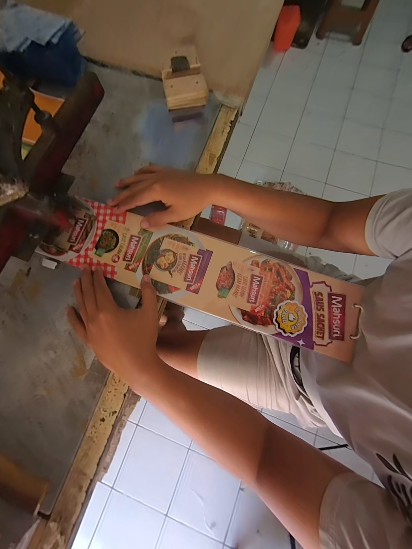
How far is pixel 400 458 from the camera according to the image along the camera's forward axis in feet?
0.62

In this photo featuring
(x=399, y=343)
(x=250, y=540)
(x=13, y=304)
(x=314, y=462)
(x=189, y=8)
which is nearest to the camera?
(x=399, y=343)

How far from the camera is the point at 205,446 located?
0.29 meters

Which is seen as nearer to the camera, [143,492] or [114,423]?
[114,423]

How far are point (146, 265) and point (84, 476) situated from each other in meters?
0.31

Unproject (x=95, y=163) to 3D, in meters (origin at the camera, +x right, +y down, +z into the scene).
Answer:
(-0.217, -0.216, 0.386)

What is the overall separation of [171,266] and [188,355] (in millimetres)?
344

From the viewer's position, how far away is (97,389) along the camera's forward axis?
29.7 cm

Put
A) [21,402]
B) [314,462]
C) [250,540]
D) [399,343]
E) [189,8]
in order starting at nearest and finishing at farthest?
1. [399,343]
2. [314,462]
3. [21,402]
4. [189,8]
5. [250,540]

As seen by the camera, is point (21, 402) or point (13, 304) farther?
point (13, 304)

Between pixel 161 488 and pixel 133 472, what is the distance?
6.80 inches

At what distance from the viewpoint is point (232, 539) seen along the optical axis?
100.3 cm

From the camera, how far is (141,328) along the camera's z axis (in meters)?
0.29

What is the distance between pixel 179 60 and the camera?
389mm

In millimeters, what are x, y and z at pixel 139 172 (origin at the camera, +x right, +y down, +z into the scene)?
(-122, -186, 361)

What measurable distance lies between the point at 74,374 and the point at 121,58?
2.169 ft

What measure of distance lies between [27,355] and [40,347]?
0.80 inches

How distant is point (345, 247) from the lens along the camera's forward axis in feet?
1.20

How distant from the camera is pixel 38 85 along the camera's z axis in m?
0.42

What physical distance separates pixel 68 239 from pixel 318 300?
1.448 ft

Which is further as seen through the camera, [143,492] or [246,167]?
[246,167]

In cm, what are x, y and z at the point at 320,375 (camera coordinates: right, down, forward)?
(19.0, 16.9, 32.9)

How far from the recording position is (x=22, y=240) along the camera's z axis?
299 millimetres
